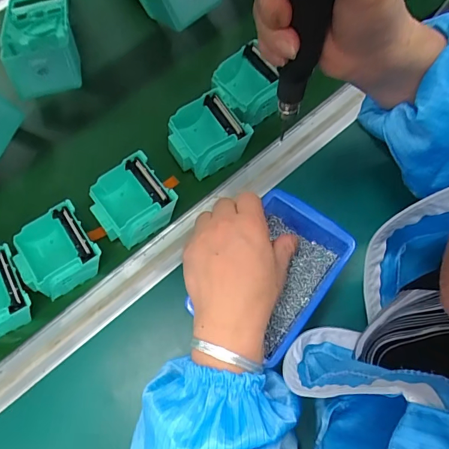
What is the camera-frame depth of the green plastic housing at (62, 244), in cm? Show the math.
Opposite edges: (20, 275), (87, 234)
True size across the line of sight ≈ 8.2 cm
Size in the image = √((87 − 20)² + (275 − 234)²) = 79 px
Focal length ≈ 400 px
Depth = focal length × true size / size in the image = 400 × 8.2 / 79 = 41.5 cm
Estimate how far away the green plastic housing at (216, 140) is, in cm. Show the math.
Opposite edges: (181, 169), (249, 124)
True size across the line of sight ≈ 9.2 cm
Size in the image = √((249 − 181)² + (169 − 124)²) = 82 px
Depth = focal length × true size / size in the image = 400 × 9.2 / 82 = 44.9 cm
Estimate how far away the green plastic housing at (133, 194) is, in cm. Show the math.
Opposite edges: (109, 239), (175, 191)
True size across the line of sight ≈ 8.8 cm
Size in the image = √((175 − 109)² + (239 − 191)²) = 82 px
Depth = focal length × true size / size in the image = 400 × 8.8 / 82 = 42.9 cm
